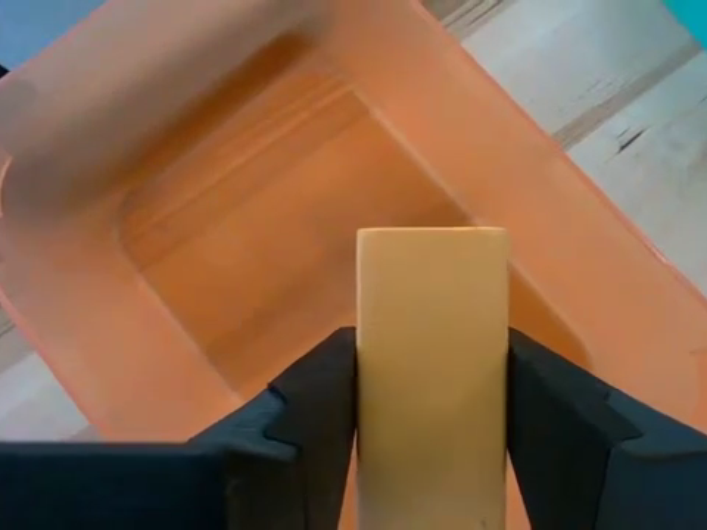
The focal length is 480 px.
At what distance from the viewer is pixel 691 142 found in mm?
176

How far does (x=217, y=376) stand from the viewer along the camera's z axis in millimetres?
177

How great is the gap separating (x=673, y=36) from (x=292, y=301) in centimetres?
18.4

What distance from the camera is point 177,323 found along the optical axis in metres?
0.181

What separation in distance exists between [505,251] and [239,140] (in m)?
0.131

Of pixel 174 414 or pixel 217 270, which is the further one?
pixel 217 270

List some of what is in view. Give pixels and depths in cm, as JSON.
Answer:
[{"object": "pale orange block", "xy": [433, 339], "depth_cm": 8.9}, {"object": "translucent orange bin", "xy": [206, 192], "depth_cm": 18.7}]

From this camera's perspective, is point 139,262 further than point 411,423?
Yes

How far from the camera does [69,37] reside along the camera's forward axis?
135 mm

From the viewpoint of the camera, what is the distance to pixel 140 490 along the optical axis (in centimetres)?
3.6

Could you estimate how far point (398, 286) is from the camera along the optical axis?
9.1 centimetres

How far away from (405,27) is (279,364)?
11.9 centimetres

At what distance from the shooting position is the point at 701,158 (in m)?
0.175

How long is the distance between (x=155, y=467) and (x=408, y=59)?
5.37 inches

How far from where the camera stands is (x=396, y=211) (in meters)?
0.180

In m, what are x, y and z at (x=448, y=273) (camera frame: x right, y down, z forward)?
(0.018, 0.002, 0.090)

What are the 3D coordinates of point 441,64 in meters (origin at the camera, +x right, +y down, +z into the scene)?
(0.024, -0.055, 0.130)

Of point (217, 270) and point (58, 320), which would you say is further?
point (217, 270)
